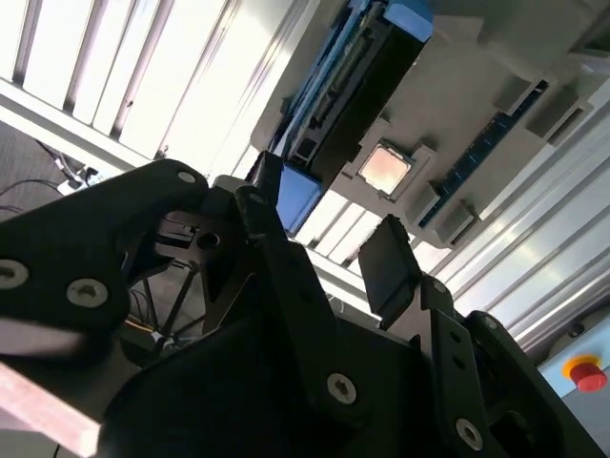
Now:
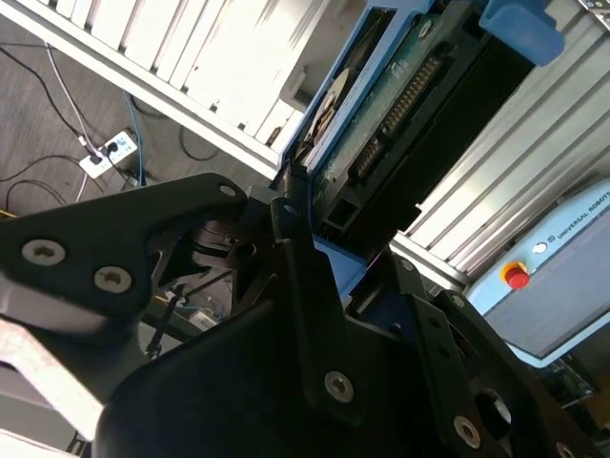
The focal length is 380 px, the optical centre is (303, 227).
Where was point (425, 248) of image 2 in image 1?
hidden
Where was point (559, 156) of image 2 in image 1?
out of view
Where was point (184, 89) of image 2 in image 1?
[115, 132]
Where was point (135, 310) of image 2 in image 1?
on the gripper
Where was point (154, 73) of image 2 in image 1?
[70, 114]
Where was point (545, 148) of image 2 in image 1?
out of view
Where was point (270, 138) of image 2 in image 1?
hidden
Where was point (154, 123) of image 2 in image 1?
hidden
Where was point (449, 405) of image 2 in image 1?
on the gripper
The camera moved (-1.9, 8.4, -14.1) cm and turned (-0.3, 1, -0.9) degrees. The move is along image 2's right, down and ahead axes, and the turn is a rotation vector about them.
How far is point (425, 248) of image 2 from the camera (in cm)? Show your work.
Match in image 1: hidden, so can't triangulate
Depth ~ 56.6 cm
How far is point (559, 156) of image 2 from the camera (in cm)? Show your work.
Match in image 1: out of view, so can't triangulate
Depth ~ 48.5 cm
